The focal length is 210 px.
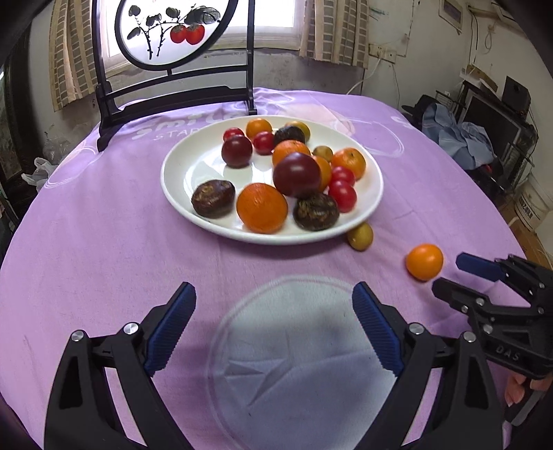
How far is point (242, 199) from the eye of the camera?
170 mm

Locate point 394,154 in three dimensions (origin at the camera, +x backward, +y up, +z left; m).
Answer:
(-0.313, 0.129, -0.213)

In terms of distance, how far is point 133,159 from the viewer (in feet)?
0.896

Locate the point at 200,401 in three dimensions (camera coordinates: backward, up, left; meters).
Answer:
(-0.101, -0.116, 0.049)

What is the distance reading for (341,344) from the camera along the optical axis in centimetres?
13.4

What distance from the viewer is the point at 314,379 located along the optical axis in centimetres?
11.6

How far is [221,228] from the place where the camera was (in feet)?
0.497

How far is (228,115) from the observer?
1.257 ft

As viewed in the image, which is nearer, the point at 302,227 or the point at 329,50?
the point at 302,227

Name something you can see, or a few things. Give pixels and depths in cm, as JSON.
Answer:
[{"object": "white plate", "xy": [194, 163], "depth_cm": 25.3}, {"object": "loose orange", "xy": [424, 261], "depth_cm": 15.4}, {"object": "small yellow-green fruit", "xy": [360, 236], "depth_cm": 18.0}, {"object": "dark wooden stand", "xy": [173, 93], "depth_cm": 35.6}]

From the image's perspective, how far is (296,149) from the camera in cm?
22.3

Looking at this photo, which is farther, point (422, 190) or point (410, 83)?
point (410, 83)

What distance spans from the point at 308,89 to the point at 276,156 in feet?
3.206

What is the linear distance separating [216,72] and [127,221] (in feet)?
1.127

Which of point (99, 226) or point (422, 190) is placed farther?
point (422, 190)

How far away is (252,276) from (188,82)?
1.054 m

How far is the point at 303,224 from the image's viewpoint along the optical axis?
0.594ft

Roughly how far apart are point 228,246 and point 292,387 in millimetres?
126
